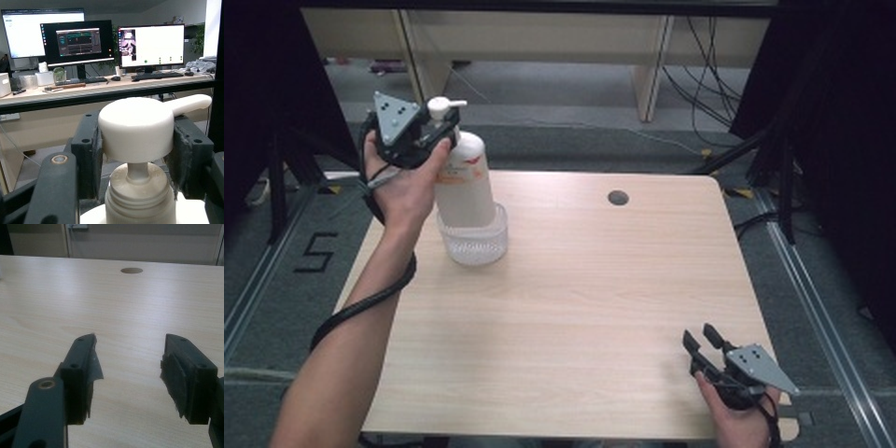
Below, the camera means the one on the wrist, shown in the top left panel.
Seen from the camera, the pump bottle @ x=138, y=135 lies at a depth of 0.08 m.
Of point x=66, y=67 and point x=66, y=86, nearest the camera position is point x=66, y=86.
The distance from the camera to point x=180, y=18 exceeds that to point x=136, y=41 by 3.32 m.
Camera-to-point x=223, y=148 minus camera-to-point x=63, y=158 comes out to 1.32 m.
